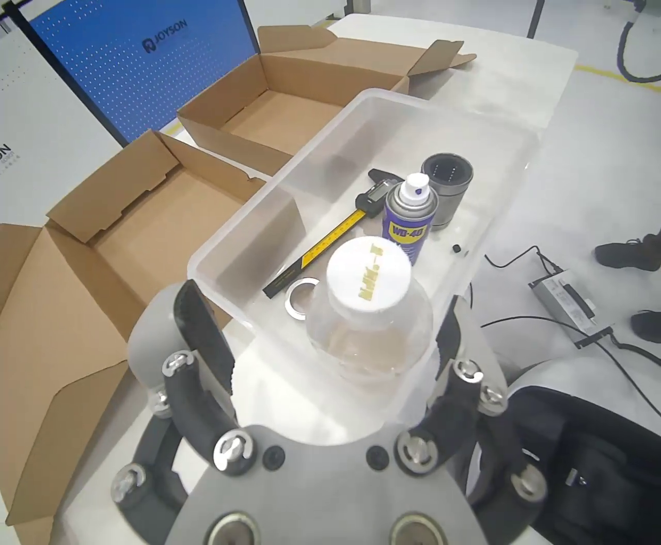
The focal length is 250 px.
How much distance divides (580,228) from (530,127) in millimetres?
1078

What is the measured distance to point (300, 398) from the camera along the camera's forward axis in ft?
0.788

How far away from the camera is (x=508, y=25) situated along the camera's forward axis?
6.452 ft

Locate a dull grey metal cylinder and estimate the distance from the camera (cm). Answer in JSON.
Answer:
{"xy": [446, 186], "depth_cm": 24.1}

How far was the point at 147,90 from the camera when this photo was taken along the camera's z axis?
1.751m

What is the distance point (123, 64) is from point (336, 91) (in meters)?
2.157

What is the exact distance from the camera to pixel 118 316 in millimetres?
251

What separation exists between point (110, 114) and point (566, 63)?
2.491 meters

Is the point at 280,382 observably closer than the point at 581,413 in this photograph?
Yes

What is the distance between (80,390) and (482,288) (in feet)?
3.860

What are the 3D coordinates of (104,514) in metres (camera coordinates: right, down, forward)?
(-0.220, 0.231, 0.215)

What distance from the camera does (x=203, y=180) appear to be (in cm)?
40.9

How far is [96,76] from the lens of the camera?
1479 mm

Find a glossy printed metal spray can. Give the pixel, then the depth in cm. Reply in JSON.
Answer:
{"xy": [411, 227], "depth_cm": 21.4}

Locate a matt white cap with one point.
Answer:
(370, 276)

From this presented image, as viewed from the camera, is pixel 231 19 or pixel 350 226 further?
pixel 231 19

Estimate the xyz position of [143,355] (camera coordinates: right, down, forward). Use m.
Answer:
(-0.065, 0.026, 0.087)

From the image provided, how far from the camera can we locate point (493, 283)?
1002 mm

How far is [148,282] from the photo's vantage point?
33.1 centimetres
